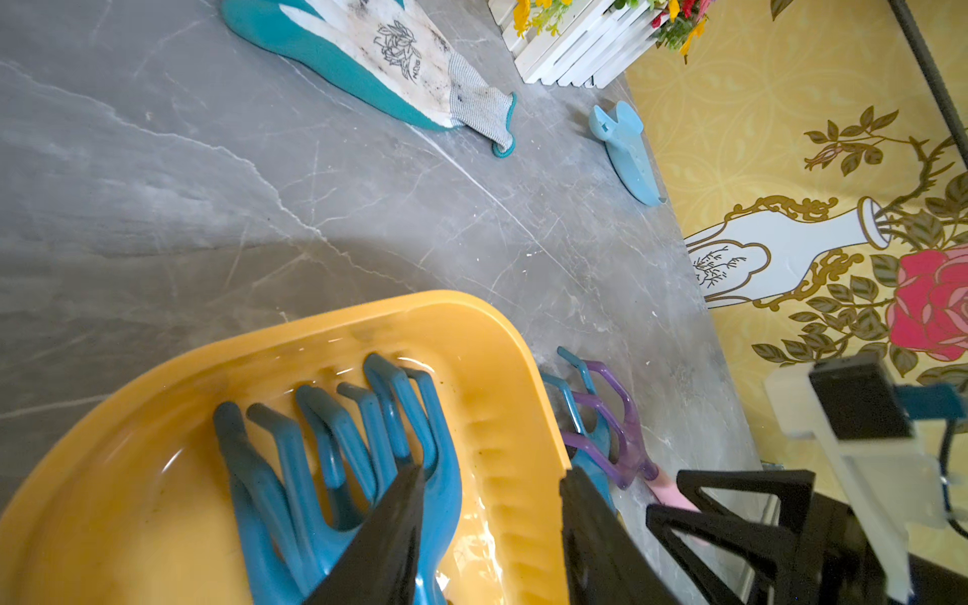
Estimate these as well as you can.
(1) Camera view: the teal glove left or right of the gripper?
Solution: I'd say left.
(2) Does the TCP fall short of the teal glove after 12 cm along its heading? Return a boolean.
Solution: true
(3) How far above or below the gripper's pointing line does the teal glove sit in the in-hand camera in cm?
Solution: About 12.5 cm up.
